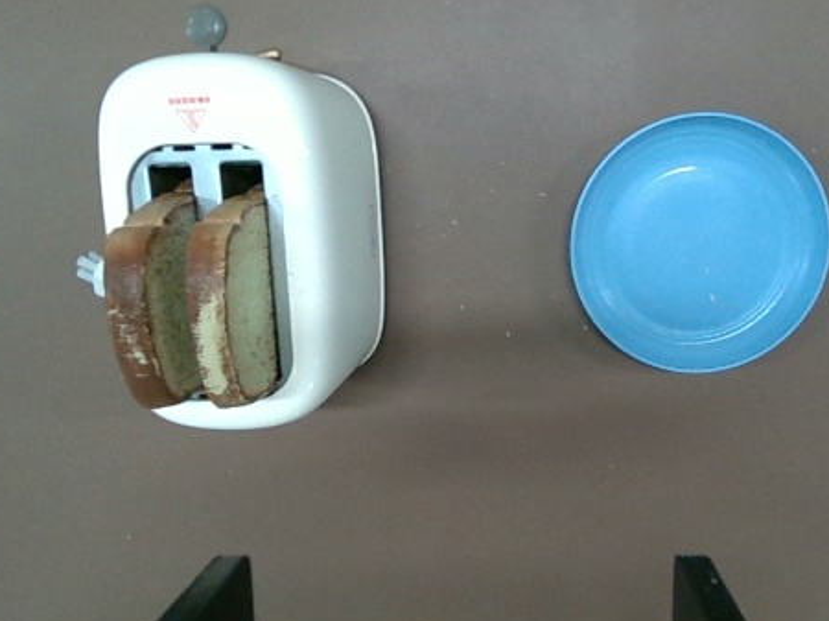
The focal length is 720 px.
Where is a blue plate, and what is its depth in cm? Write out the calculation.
Location: (702, 220)
Endpoints: (701, 113), (701, 371)
Apparent size = 371 - 113 = 258 px
True size ≈ 19.9 cm
Depth = focal length * true size / apparent size = 720 * 19.9 / 258 = 55.5 cm
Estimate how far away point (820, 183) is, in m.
0.554
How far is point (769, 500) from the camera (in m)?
0.604
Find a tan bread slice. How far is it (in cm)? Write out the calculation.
Location: (229, 275)
Endpoints: (223, 204), (239, 404)
Apparent size = sqrt((239 - 223)^2 + (404 - 204)^2) = 201 px
True size ≈ 10.4 cm
Depth = focal length * true size / apparent size = 720 * 10.4 / 201 = 37.3 cm
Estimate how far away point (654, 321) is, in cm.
57.0
